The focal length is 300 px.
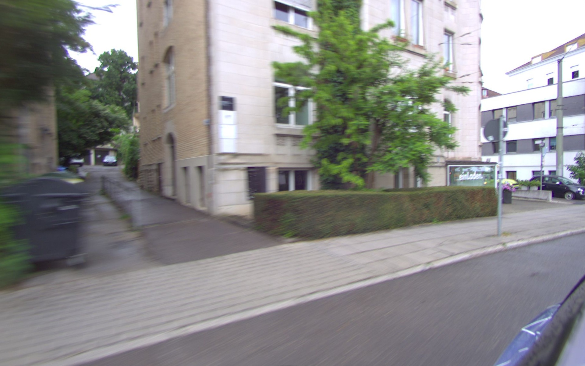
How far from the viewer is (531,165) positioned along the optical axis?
30.4m

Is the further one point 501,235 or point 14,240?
point 501,235

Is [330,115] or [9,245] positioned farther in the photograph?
[330,115]

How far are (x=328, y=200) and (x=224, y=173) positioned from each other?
3928 mm

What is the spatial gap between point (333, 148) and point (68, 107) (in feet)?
83.8

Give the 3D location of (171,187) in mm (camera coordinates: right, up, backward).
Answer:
(-6062, -384, -15658)

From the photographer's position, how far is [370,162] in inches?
408

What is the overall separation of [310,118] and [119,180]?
23.5m

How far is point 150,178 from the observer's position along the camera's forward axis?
60.8ft

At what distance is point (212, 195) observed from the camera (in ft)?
32.6

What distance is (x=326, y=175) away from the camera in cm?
1150

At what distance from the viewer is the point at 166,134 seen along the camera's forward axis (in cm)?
1514

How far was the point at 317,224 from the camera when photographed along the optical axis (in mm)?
6810

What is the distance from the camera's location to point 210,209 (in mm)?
10125

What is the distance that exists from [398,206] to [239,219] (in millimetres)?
4532

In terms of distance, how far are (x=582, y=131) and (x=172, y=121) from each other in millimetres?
34085

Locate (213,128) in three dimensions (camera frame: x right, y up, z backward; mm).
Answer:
(-2449, 1597, -9911)

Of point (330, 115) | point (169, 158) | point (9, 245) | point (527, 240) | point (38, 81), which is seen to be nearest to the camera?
point (9, 245)

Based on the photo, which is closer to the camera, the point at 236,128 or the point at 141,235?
the point at 141,235

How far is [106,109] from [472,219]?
32.3 meters

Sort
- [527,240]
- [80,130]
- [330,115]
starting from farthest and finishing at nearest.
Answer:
[80,130] > [330,115] > [527,240]

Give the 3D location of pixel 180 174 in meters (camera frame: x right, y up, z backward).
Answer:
(-4.65, 0.23, -13.01)

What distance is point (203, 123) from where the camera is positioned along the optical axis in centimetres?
1068
